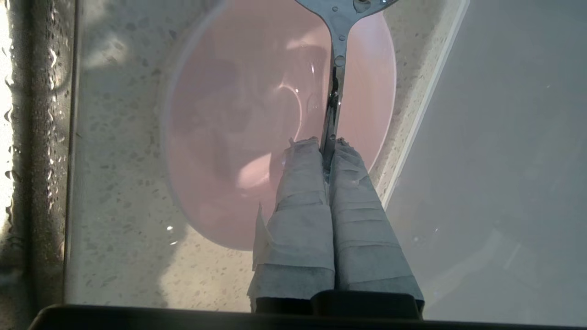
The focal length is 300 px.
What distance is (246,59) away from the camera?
15.1 centimetres

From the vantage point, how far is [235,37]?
0.467ft

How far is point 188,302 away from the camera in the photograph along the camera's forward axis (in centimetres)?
19.5

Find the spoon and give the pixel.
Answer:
(337, 55)

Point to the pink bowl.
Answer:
[238,138]
